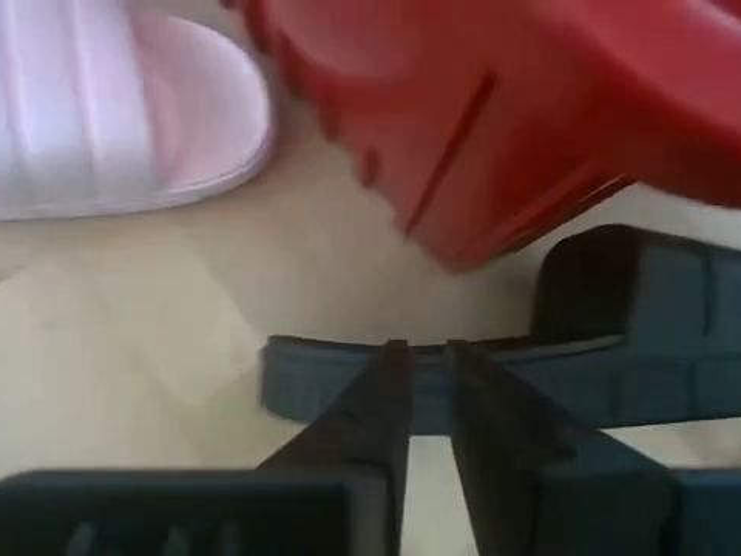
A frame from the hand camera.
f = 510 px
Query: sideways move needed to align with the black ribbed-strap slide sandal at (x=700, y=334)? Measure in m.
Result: right: 0.093 m
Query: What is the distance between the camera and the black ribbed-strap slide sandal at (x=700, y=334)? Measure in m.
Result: 0.167 m
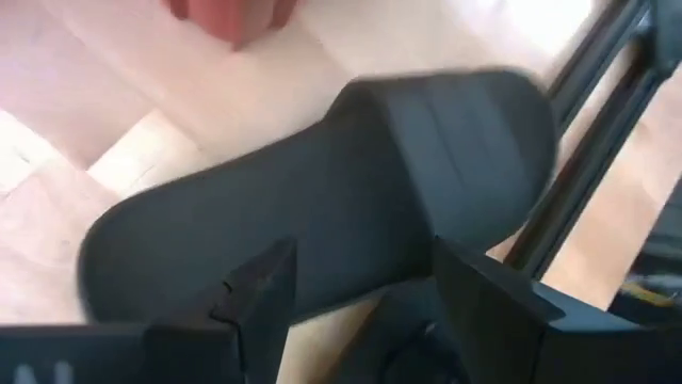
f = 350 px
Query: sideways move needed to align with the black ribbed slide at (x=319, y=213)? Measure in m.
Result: left: 0.021 m
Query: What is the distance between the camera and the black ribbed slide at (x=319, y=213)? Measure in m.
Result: 0.174 m
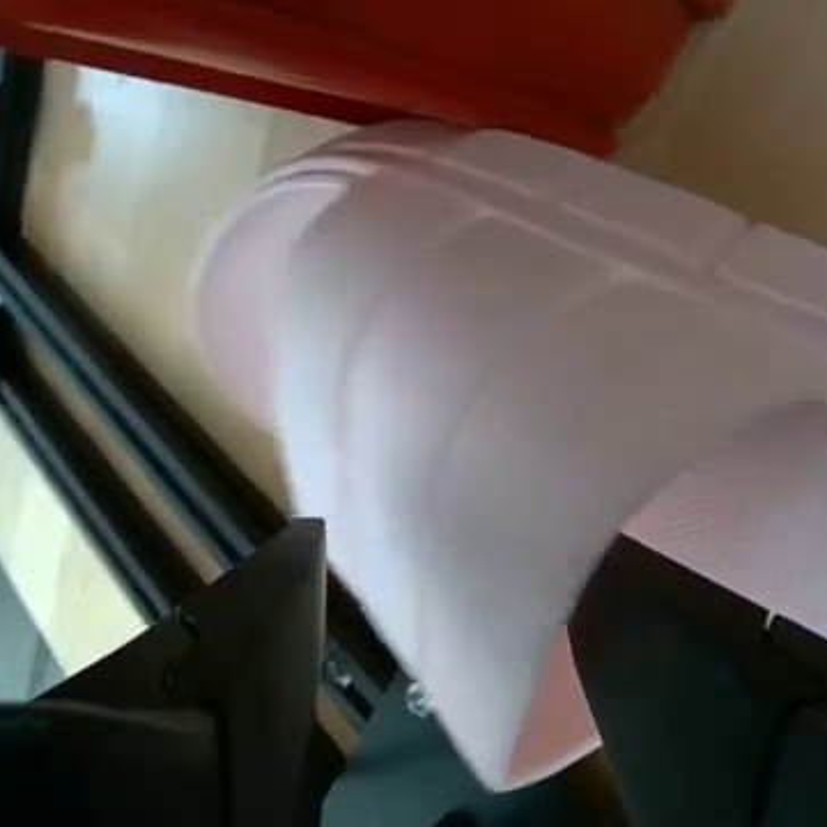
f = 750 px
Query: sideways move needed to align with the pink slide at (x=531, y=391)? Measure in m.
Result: right: 0.012 m
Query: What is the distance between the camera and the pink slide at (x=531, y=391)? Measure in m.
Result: 0.093 m
